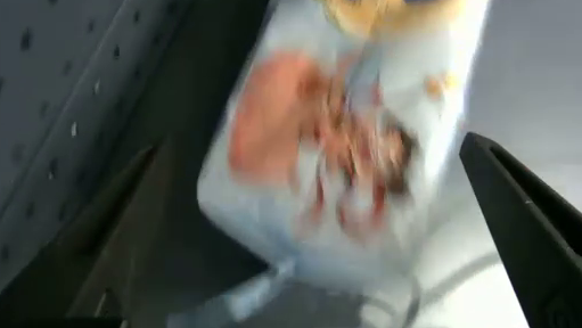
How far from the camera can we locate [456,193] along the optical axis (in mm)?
196

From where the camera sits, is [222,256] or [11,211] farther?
[222,256]

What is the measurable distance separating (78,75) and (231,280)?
0.445 feet

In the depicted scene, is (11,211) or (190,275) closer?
(11,211)

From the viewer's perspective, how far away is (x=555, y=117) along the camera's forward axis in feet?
0.63

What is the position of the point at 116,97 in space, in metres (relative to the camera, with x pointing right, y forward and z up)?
(-0.102, 0.218, 0.039)

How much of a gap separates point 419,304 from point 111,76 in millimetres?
206

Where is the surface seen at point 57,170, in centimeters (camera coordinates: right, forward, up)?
(-12.2, 19.4, -0.3)

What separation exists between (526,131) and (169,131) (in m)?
0.20

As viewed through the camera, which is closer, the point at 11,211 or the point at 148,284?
the point at 11,211

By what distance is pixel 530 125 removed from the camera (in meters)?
0.19

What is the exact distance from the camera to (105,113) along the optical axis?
0.21 meters

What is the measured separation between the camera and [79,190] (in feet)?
0.71

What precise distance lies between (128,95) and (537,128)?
0.760ft

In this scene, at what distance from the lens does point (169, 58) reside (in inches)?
9.49

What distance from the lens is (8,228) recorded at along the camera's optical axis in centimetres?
17.7

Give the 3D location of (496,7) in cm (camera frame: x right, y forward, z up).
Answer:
(11.9, 21.3, 9.1)

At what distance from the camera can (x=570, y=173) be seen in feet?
0.60

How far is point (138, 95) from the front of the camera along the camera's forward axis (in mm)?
234

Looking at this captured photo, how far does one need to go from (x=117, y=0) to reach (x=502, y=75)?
21.1 centimetres
